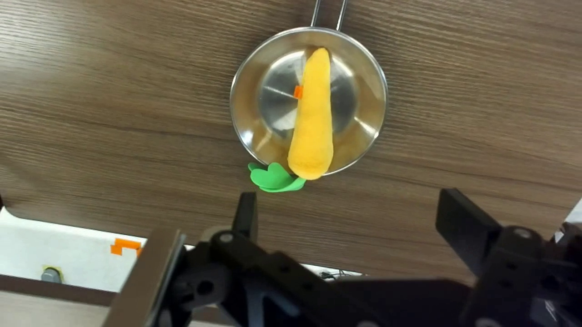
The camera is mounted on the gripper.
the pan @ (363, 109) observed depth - 30.1 cm
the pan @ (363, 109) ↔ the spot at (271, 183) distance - 11.7 cm
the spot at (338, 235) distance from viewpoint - 39.4 cm
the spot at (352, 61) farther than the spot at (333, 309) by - 20.5 cm
